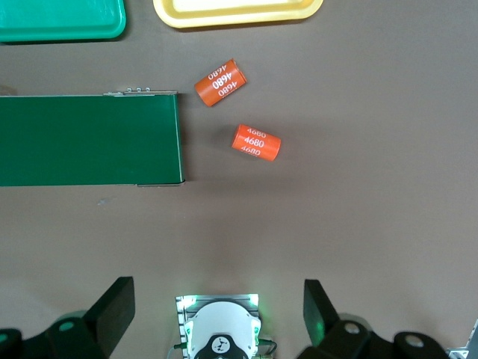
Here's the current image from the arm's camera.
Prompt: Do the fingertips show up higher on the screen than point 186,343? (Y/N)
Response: Y

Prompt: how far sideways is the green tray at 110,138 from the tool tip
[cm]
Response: 20.2 cm to the left

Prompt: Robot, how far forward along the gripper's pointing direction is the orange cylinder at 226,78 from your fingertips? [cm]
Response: 33.6 cm

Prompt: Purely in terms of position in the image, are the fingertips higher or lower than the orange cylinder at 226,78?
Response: lower

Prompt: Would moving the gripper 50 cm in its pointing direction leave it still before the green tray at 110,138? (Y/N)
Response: N

